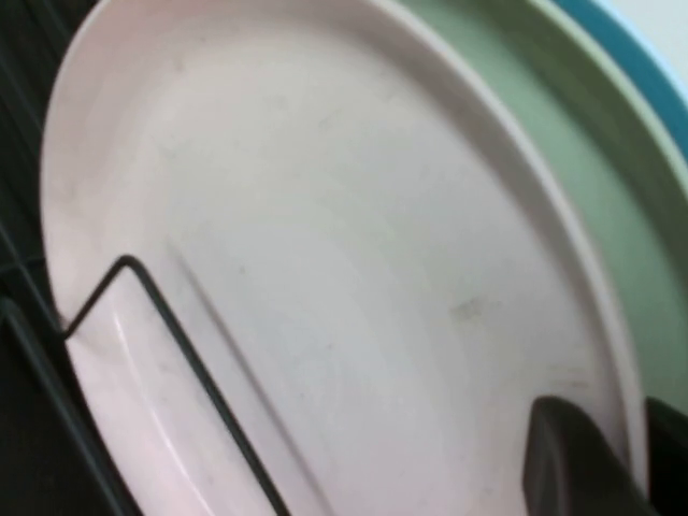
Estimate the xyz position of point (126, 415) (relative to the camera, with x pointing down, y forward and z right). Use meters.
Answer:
(0.051, 0.222, -0.071)

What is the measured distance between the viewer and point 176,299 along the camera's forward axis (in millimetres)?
199

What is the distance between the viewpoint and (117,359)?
221 mm

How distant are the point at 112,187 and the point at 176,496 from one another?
0.106m

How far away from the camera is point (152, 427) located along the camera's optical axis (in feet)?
0.731

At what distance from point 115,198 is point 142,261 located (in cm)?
2.1

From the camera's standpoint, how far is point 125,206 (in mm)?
195

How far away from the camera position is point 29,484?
0.241m

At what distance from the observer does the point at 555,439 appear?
0.097m

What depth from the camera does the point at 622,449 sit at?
0.367 feet

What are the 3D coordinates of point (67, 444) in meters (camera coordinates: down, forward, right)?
(0.069, 0.252, -0.103)

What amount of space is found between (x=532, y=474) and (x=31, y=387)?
21.0 cm

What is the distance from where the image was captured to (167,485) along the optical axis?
0.726 ft

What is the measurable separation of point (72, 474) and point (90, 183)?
122 mm

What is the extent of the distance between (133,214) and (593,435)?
0.476 ft

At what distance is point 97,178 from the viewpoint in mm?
192

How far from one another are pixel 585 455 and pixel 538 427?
16mm

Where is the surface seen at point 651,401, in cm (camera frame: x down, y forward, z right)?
(2.3, 11.0, 5.3)
